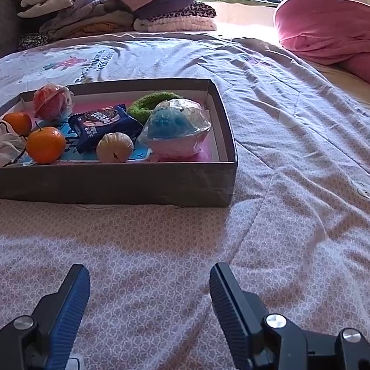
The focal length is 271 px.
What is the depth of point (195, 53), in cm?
56.5
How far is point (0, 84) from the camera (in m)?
0.532
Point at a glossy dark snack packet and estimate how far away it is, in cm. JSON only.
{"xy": [101, 124], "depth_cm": 25.9}
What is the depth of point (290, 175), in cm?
21.5
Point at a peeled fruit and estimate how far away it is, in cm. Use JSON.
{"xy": [114, 148], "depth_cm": 22.1}
